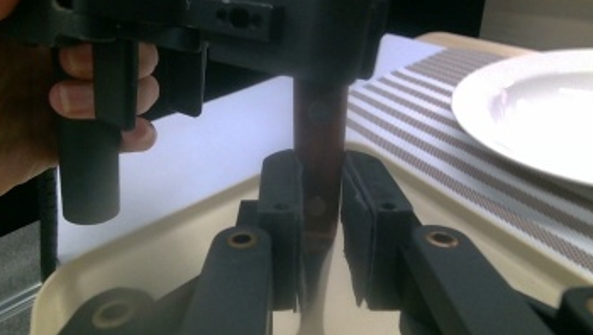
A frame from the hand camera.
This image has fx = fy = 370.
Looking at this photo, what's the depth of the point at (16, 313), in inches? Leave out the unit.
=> 46.8
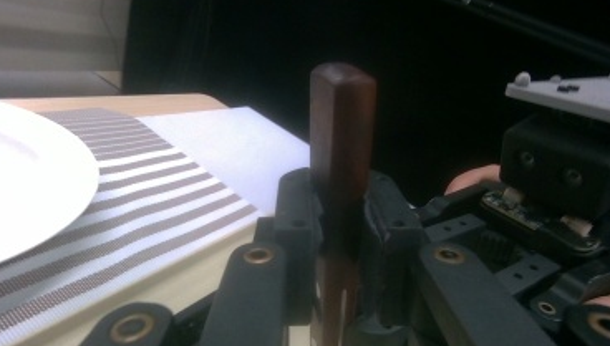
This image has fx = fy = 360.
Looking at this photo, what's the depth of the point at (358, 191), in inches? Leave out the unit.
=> 3.5
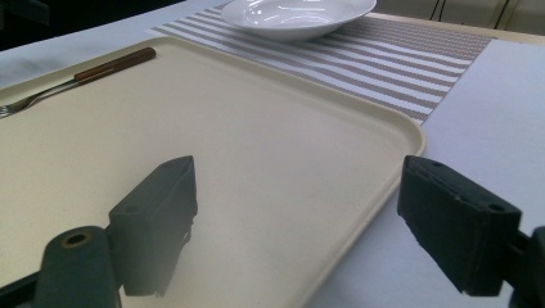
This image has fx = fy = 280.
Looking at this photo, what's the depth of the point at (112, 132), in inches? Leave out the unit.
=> 9.5
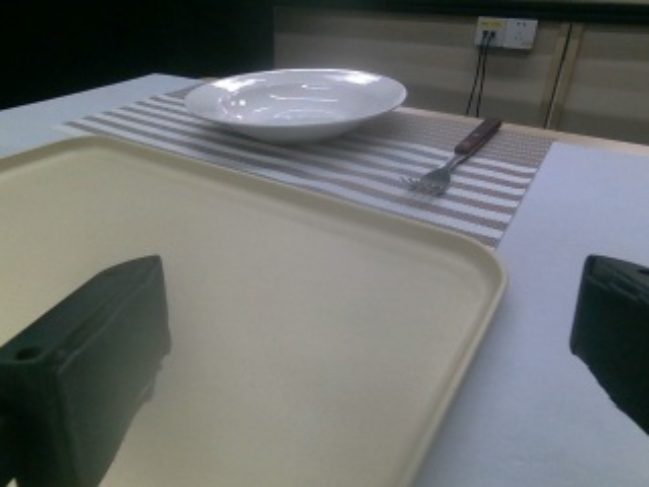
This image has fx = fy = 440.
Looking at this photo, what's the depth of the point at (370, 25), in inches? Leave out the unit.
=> 59.3
